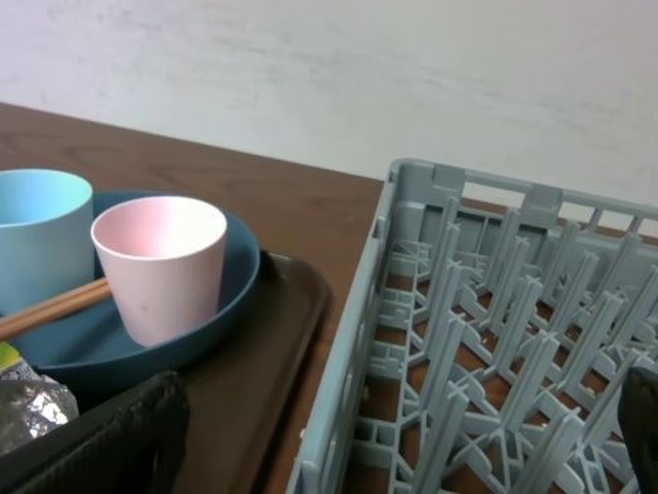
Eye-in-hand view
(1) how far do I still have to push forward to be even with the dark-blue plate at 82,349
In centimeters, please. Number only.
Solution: 15.7
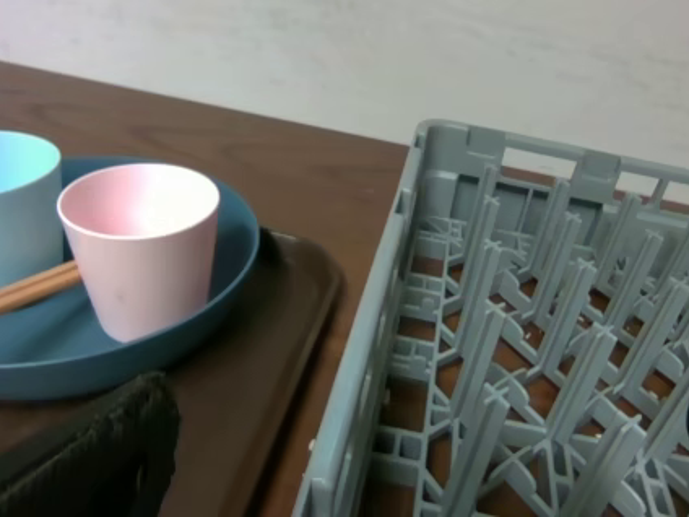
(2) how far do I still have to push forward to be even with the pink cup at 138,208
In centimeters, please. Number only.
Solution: 20.5
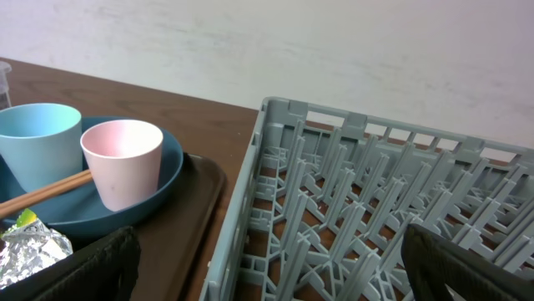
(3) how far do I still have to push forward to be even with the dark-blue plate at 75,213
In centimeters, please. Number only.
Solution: 15.6
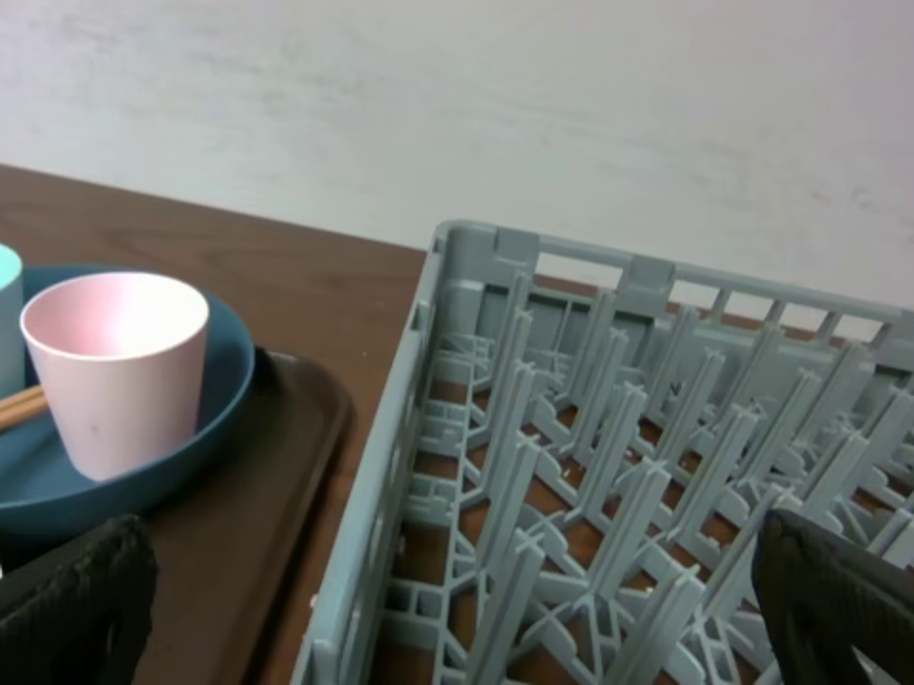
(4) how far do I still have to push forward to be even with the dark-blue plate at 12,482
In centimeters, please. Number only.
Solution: 15.8
